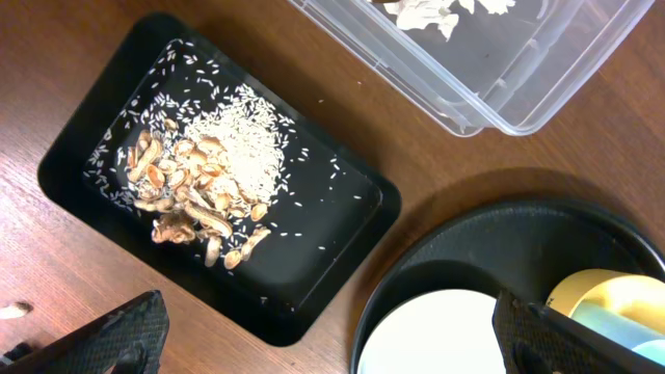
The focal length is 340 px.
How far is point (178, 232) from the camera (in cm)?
30.5
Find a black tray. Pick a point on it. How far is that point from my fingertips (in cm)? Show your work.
Where the fingertips would meet: at (329, 307), depth ≈ 9.5 cm
Black tray: at (273, 295), depth ≈ 34.6 cm
Ahead = object depth - fingertip depth = 34.6 - 9.5 = 25.1 cm
Right of the fingertips ≈ -6.0 cm
Down from the fingertips ≈ 7.7 cm
Distance = √(ahead² + right² + down²) = √(25.1² + (-6.0)² + 7.7²) = 26.9 cm
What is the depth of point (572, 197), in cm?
35.0
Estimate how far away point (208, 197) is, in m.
0.327
